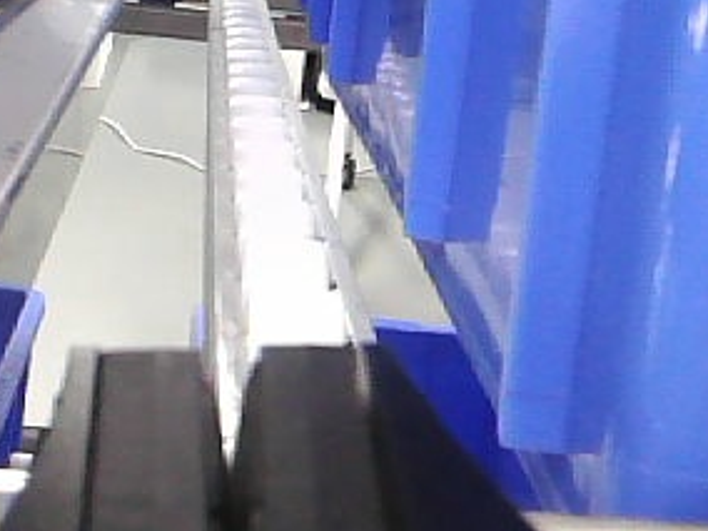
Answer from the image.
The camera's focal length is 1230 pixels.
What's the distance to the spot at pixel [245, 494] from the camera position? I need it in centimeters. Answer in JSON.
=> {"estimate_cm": 9.0}
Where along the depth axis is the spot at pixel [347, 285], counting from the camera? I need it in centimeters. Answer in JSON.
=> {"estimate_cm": 30.8}
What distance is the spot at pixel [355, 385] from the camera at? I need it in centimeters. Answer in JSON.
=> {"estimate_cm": 10.1}
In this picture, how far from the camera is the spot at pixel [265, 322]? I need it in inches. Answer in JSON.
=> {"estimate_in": 11.3}
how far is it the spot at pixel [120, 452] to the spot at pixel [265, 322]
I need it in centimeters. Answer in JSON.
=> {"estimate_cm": 19.4}
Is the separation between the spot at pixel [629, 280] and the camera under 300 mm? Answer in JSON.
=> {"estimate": true}
